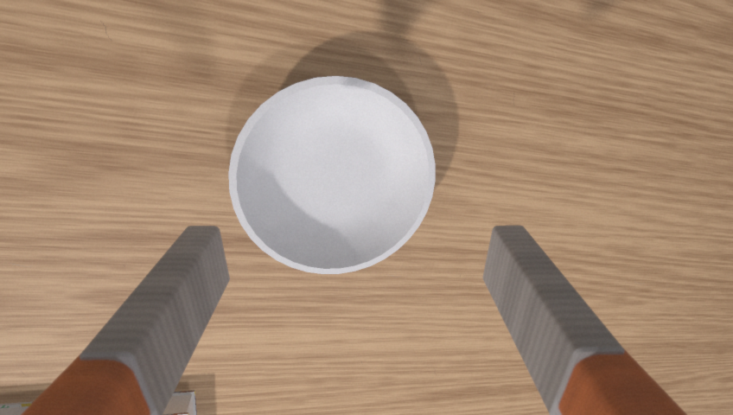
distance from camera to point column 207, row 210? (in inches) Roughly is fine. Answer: 7 inches
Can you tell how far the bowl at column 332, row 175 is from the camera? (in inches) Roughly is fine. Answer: 7 inches
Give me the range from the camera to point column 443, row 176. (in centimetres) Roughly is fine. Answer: 18 centimetres
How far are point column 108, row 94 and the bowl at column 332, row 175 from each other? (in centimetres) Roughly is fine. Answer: 10 centimetres
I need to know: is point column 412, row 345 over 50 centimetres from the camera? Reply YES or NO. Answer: NO
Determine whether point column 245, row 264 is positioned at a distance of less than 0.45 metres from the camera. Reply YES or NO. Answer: YES
